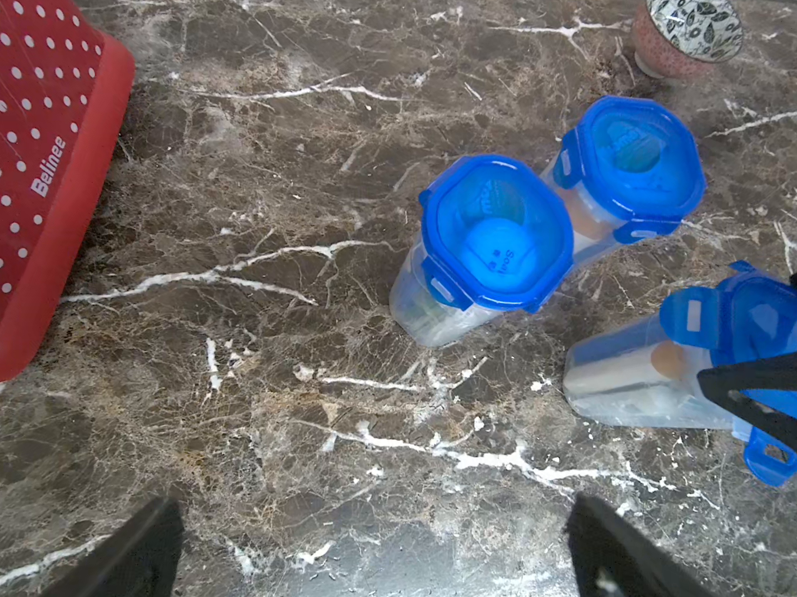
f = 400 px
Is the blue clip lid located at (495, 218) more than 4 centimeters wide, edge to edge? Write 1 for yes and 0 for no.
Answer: 1
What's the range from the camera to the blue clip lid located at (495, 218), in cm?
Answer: 21.4
